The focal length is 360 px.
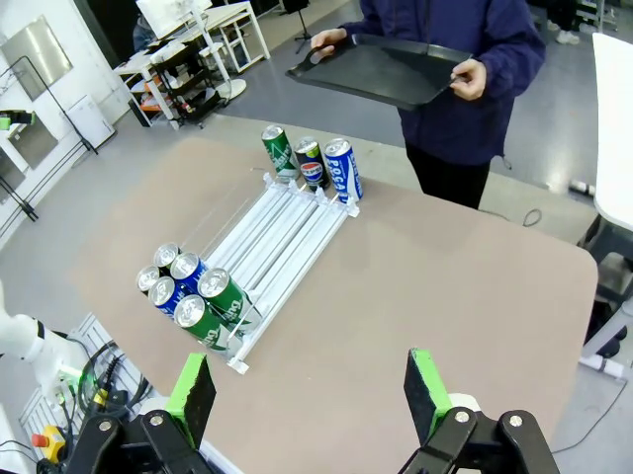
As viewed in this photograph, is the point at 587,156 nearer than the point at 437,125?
No

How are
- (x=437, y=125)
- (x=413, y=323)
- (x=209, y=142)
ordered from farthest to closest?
(x=209, y=142) > (x=437, y=125) > (x=413, y=323)

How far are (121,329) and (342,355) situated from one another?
49.1 cm

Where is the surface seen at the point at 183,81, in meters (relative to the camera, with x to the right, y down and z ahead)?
(-1.176, -1.432, 2.783)

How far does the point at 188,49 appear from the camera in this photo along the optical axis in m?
2.466

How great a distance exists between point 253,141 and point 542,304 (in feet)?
7.687

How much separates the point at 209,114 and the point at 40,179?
2255mm

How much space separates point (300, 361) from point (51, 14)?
4360 millimetres

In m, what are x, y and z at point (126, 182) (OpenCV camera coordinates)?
(-1.633, -0.529, 2.738)

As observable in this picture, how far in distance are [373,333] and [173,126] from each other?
3.080m

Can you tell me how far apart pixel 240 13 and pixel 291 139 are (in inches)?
64.82

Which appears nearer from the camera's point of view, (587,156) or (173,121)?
(587,156)

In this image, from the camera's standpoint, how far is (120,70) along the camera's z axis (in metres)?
2.648

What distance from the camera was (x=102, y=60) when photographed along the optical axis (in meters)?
3.246

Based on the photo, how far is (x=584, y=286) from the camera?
484 mm

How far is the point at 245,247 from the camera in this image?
0.717m

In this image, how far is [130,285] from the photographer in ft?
2.478

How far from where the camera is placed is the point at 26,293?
7.561 ft

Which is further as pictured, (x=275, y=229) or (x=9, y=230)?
(x=9, y=230)

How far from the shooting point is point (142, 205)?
931 millimetres

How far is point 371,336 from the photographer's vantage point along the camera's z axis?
546 millimetres

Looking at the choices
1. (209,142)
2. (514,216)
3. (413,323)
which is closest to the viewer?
(413,323)

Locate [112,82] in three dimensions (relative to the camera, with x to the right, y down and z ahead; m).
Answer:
(-2.436, -1.923, 3.472)
